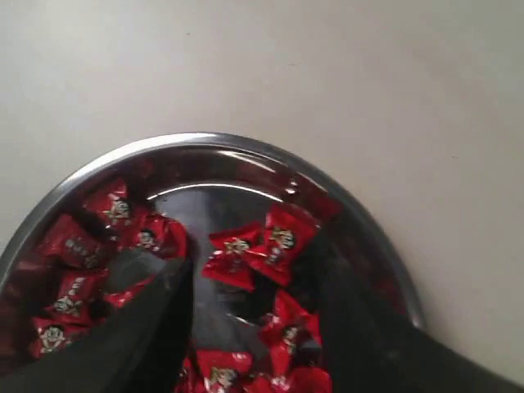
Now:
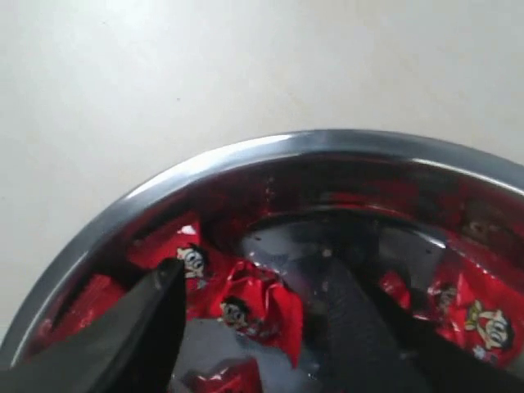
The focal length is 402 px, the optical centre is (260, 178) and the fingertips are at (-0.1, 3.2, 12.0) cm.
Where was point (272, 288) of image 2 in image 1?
[170, 223]
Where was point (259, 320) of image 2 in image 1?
[161, 242]
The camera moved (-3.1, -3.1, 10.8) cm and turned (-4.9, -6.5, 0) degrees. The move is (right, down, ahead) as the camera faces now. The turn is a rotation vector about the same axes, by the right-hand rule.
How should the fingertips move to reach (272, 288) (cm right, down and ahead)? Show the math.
Same point in image 1: (170, 223)
Lens distortion: small
Corrected for the turn = (170, 223) rotated by (4.9, 6.5, 0) degrees = (217, 188)
Disparity in y = 188 - 288 = -100 px
Pixels from centre = 188 - 178 = 10 px
Depth = (focal length * move down - pixels from centre * move ahead) / disparity = (402 * (-3.1) - 10 * 10.8) / (-100) = (-1246.2 - 108) / (-100) = -1354.2 / (-100) = 13.5 cm
Right of the camera = (x - centre x) * depth / focal length = (272 - 260) * 13.5 / 402 = 0.4 cm
Down from the camera = (y - centre y) * depth / focal length = (288 - 178) * 13.5 / 402 = 3.7 cm
Offset = (right, down, depth) - fingertips = (0.4, 3.7, 13.5) - (-0.1, 3.2, 12.0) = (0.5, 0.5, 1.5) cm
Between the fingers? maybe
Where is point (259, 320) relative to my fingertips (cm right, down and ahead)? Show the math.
Same point in image 1: (161, 242)
Lens distortion: small
Corrected for the turn = (161, 242) rotated by (4.9, 6.5, 0) degrees = (209, 206)
Disparity in y = 206 - 320 = -114 px
Pixels from centre = 206 - 178 = 28 px
Depth = (focal length * move down - pixels from centre * move ahead) / disparity = (402 * (-3.1) - 28 * 10.8) / (-114) = (-1246.2 - 302.4) / (-114) = -1548.6 / (-114) = 13.6 cm
Right of the camera = (x - centre x) * depth / focal length = (259 - 260) * 13.6 / 402 = 0.0 cm
Down from the camera = (y - centre y) * depth / focal length = (320 - 178) * 13.6 / 402 = 4.8 cm
Offset = (right, down, depth) - fingertips = (0.0, 4.8, 13.6) - (-0.1, 3.2, 12.0) = (0.1, 1.6, 1.6) cm
Between the fingers? no
